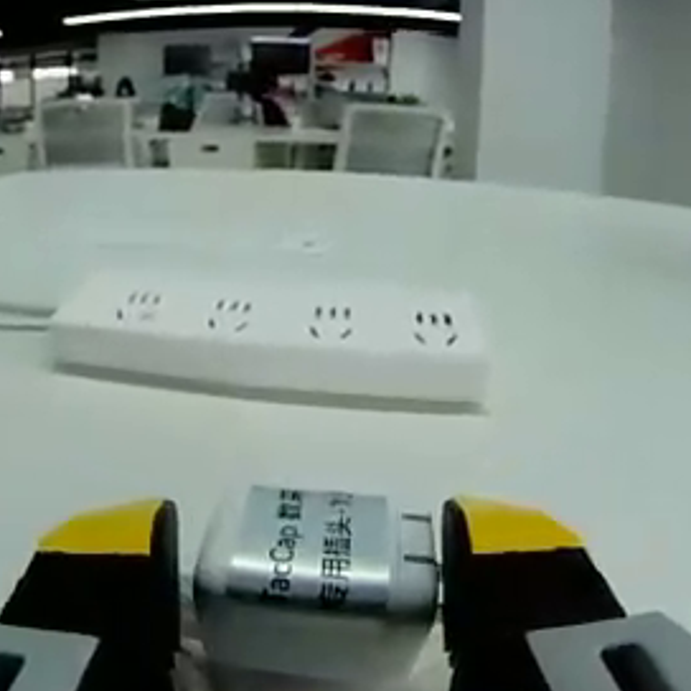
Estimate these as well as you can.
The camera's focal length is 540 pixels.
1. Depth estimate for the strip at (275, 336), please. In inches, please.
9.1
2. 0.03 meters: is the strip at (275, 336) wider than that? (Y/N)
Y
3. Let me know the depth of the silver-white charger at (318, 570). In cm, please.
9.4
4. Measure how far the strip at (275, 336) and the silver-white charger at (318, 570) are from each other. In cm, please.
14.3
